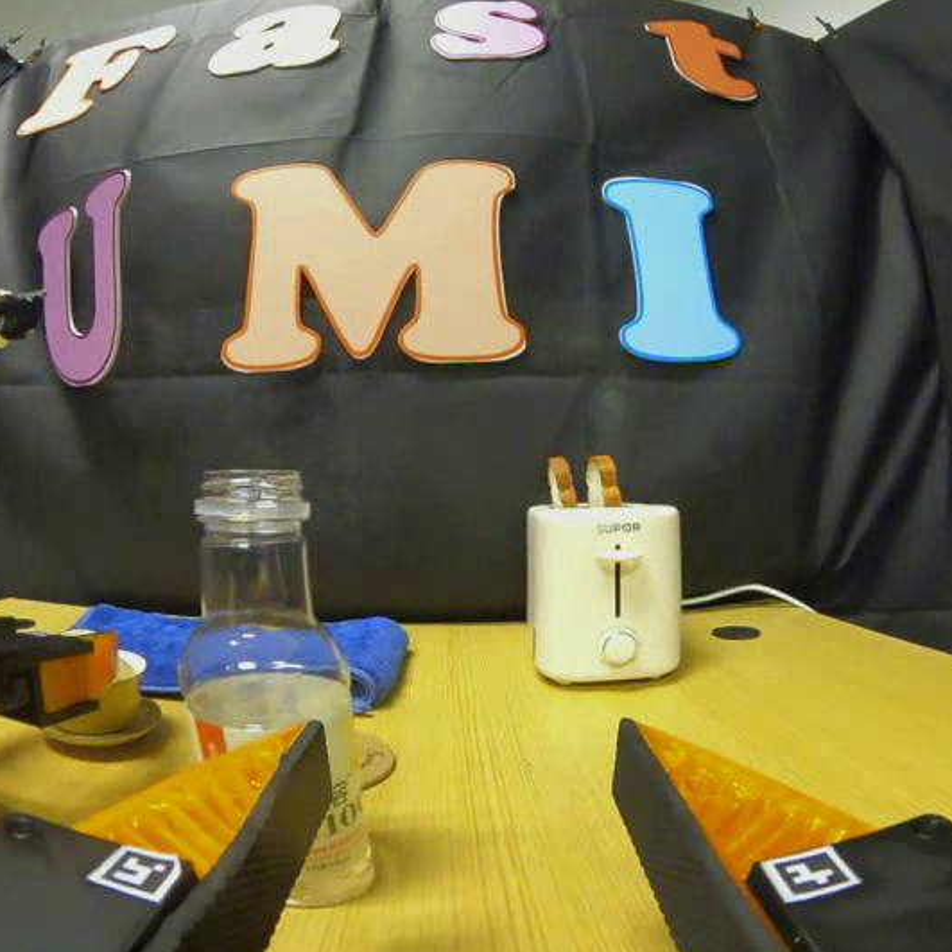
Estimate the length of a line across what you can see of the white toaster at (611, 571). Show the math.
Real size ≈ 12.9 cm
Edge pixels: (527, 571), (680, 571)
Apparent size = 680 − 527 = 153 px
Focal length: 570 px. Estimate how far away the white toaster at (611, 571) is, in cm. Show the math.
Distance = focal length × real size / apparent size = 570 × 12.9 / 153 = 48.1 cm
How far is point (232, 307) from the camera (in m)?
0.649
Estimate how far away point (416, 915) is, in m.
0.172
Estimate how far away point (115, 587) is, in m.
0.704
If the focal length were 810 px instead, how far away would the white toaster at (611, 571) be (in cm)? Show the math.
Distance = focal length × real size / apparent size = 810 × 12.9 / 153 = 68.3 cm
